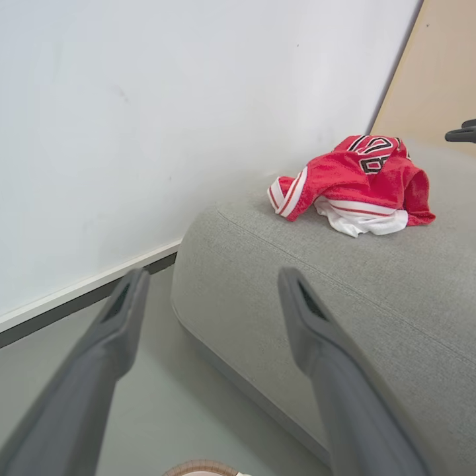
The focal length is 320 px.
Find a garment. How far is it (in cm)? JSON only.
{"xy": [363, 184], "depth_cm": 42.2}
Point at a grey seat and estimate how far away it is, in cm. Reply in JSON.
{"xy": [451, 296], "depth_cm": 35.7}
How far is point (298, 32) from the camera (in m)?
0.78
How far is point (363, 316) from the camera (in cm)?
36.5
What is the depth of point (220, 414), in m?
0.56
